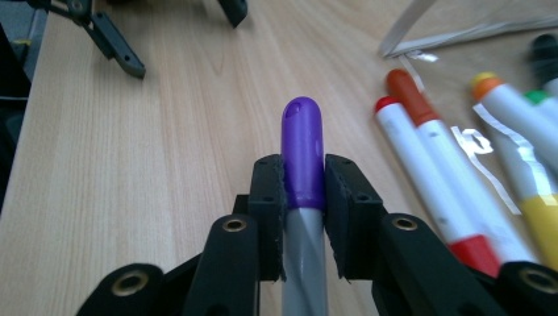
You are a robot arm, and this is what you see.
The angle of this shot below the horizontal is 58 degrees.
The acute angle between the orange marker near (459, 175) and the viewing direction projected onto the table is 15 degrees.
